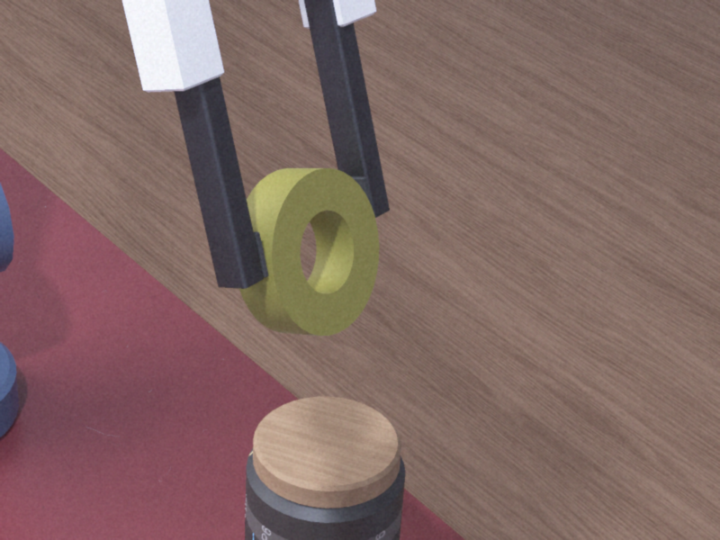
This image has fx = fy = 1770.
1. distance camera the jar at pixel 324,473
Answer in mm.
I'd say 898 millimeters.
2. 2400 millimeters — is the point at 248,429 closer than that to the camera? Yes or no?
yes
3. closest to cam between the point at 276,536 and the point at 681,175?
The point at 276,536, it seems.
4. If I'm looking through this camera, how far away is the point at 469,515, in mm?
Close to 2033 millimeters.
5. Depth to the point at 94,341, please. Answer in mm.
Depth: 1202 millimeters.
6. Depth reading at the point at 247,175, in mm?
2645 millimeters from the camera.
